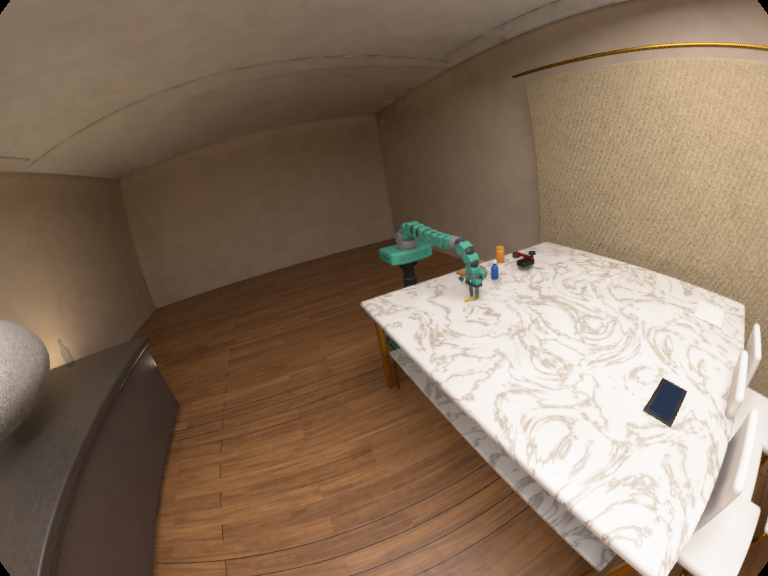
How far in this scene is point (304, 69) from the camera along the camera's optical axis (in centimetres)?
278.5

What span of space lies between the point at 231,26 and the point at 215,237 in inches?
195.14

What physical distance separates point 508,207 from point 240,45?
3.72 metres

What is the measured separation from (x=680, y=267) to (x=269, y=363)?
13.258 ft

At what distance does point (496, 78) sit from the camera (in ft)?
9.05

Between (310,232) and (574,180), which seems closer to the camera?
(574,180)

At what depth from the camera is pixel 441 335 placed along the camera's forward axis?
4.620 ft

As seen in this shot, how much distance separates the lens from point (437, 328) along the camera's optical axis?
4.846 feet

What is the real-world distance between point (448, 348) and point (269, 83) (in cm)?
391.5

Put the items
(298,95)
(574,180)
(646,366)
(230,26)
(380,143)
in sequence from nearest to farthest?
(646,366), (230,26), (574,180), (298,95), (380,143)

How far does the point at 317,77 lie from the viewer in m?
3.16

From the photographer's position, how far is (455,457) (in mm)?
1488

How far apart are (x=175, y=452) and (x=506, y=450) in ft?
7.97

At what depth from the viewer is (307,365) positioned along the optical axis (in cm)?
266.3

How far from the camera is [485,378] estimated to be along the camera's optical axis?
1.05 m

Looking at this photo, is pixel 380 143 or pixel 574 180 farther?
pixel 380 143

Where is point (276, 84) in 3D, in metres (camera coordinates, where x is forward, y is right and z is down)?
(3.030, -1.485, -2.811)

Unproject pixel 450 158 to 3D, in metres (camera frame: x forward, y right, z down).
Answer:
(4.267, 1.095, -2.133)

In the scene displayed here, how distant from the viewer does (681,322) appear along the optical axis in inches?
37.38

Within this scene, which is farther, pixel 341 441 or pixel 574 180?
pixel 574 180

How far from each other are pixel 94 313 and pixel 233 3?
185.64 inches

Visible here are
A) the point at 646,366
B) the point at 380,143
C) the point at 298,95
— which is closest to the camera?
the point at 646,366

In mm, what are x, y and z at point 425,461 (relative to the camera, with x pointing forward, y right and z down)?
(1504, 254, 1061)
